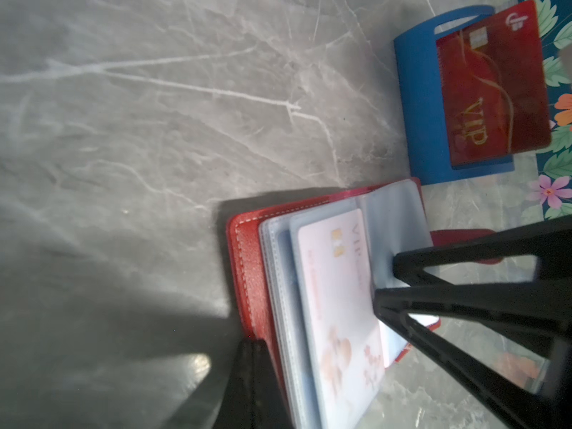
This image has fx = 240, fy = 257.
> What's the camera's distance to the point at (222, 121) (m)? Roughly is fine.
0.10
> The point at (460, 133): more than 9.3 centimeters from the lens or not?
yes
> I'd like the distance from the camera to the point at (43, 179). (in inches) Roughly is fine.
2
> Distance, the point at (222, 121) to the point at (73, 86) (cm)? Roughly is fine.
5
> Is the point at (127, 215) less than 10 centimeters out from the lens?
yes
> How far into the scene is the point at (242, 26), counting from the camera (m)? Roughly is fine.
0.11
